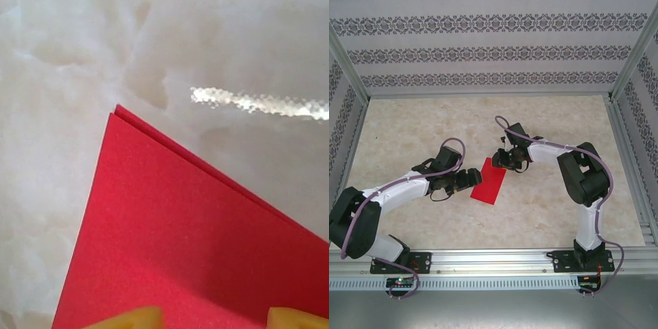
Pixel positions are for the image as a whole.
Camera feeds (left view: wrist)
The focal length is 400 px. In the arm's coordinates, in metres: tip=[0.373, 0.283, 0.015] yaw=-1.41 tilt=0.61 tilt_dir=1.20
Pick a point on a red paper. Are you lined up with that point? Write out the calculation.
Red paper: at (196, 232)
Going straight down, the gripper lands at: (230, 315)
Gap right in the image ~ -0.009 m
Gap up in the image ~ 0.020 m
Image right, in the arm's axes = (cos(yaw), sin(yaw)) = (cos(-1.41), sin(-1.41)) = (0.160, -0.987)
Image up, in the arm's axes = (-sin(yaw), cos(yaw)) = (0.987, 0.160)
Move = gap right * image right + gap up * image up = -0.009 * (0.160, -0.987) + 0.020 * (0.987, 0.160) = (0.018, 0.012) m
Goal = tip + move = (0.373, 0.283) + (0.018, 0.012) = (0.391, 0.295) m
Distance to move = sqrt(0.018**2 + 0.012**2) = 0.022 m
Lined up (within 0.02 m)? 0.022 >= 0.02, so no
